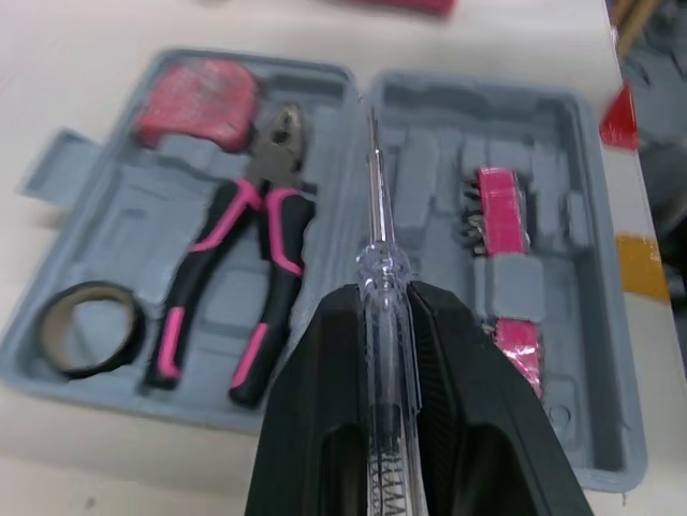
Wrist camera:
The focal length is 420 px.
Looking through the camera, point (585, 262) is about 19.0 cm away.
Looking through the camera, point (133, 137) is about 22.5 cm away.
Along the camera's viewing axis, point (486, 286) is 18.4 cm out.
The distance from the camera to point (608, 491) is 14.6 cm.
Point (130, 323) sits 17.3 cm from the camera.
